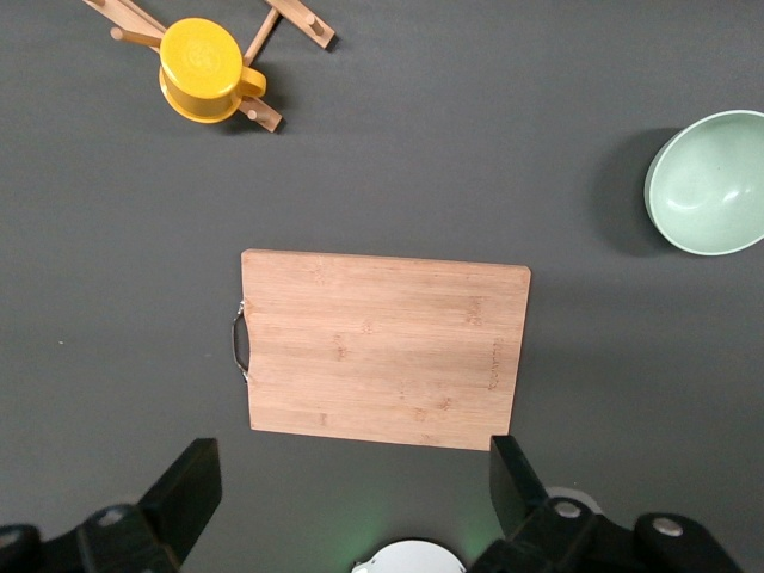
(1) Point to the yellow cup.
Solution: (207, 71)
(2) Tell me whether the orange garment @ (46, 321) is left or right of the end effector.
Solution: Not in the image.
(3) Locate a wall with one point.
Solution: Not in the image.
